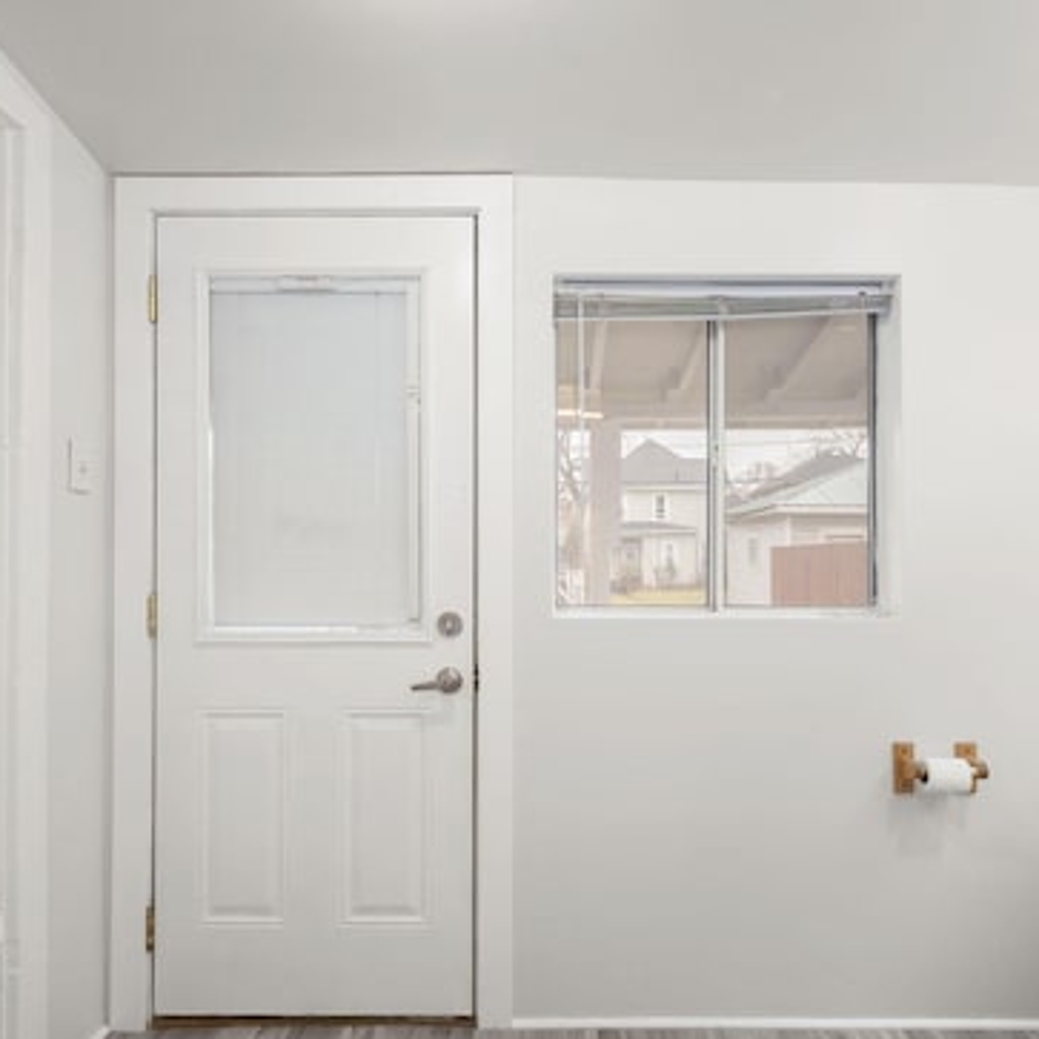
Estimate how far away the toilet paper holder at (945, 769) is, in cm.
233.6
